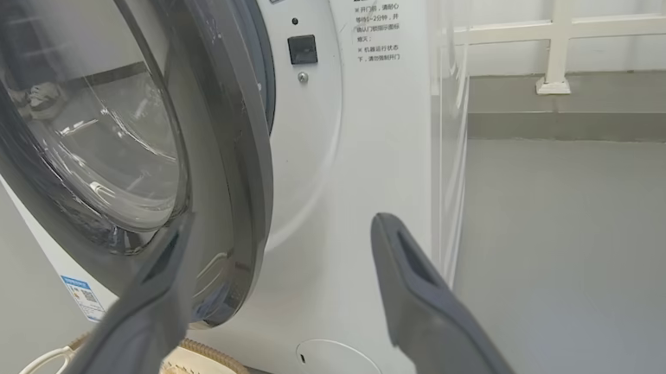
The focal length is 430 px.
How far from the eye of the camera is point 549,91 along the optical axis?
3.157 ft

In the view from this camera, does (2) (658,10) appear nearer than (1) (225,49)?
No

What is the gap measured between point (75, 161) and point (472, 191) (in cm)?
69.8

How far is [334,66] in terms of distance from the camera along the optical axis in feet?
1.005

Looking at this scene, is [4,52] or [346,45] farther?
[4,52]

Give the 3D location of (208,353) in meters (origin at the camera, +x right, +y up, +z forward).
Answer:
(-0.137, -0.185, 0.468)

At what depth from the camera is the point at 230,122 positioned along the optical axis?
198 mm

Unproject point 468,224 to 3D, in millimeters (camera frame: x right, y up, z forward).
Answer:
(234, -65, 791)

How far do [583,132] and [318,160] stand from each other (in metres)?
0.782

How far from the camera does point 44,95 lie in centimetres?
41.4

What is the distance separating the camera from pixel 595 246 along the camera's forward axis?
28.19 inches

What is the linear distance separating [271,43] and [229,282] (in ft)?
0.580

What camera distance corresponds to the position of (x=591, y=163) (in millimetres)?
901

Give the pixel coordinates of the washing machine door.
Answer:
[66,80]

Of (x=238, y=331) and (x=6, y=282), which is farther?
(x=6, y=282)

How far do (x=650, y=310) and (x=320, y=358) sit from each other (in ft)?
1.450

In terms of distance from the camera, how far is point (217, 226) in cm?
25.3

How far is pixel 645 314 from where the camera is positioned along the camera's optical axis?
1.989 ft
